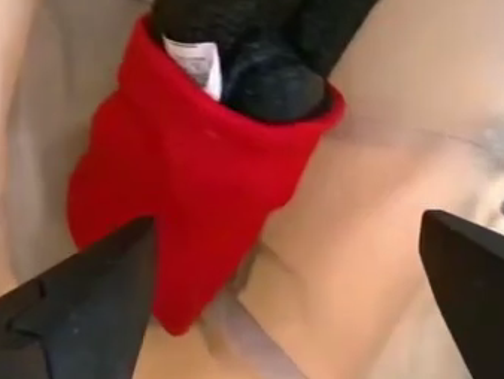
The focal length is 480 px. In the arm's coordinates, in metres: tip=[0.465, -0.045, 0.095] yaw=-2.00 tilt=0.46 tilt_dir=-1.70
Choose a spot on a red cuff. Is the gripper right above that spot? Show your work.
Red cuff: pixel (188, 164)
Spot straight below the gripper: (249, 204)
Error right in the image ~ -0.016 m
Error up in the image ~ 0.013 m
Image right, in the arm's axes = (cos(yaw), sin(yaw)) = (cos(-2.00), sin(-2.00)) = (-0.416, -0.909)
Image up, in the arm's axes = (-sin(yaw), cos(yaw)) = (0.909, -0.416)
Move = error right * image right + error up * image up = -0.016 * (-0.416, -0.909) + 0.013 * (0.909, -0.416) = (0.018, 0.009) m
New position = tip + move = (0.465, -0.045) + (0.018, 0.009) = (0.483, -0.036) m
Length of the move = sqrt(0.018**2 + 0.009**2) = 0.02012 m
Lined up (within 0.02 m)? 0.02012 >= 0.02, so no
